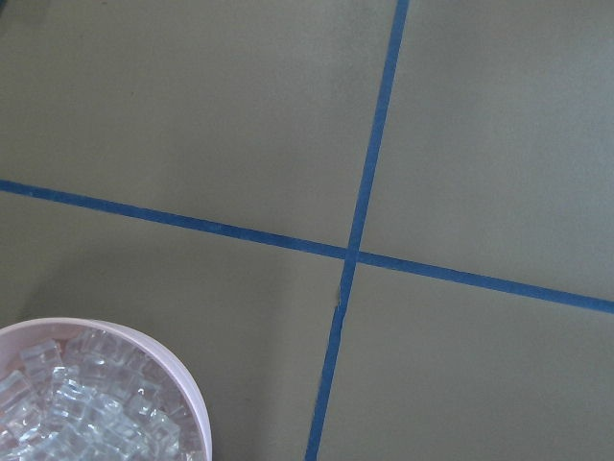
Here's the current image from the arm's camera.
Input: Tell me which of the point at (160, 359) and the point at (40, 165) is more distant from the lens. Use a full sentence.
Output: For the point at (160, 359) versus the point at (40, 165), the deeper object is the point at (40, 165).
Input: Quick one: depth of the point at (186, 171) (mm)? Use a full sentence.
Output: The estimated depth of the point at (186, 171) from the camera is 391 mm.
Input: How far is the point at (134, 304) from me, looking through this camera (mm)? Use a full sentence.
Output: Seen from the camera, the point at (134, 304) lies at a depth of 388 mm.
Input: From this vantage point, how far off is the point at (168, 183) (mm)? Use a full sentence.
Output: From the lens, the point at (168, 183) is about 391 mm away.
Input: how far is the point at (160, 359) from the point at (366, 102) in real life
(in mm) Use a full sentence.
Output: The Euclidean distance from the point at (366, 102) to the point at (160, 359) measures 264 mm.
Input: the point at (366, 102) further than 800 mm from cam
Output: No
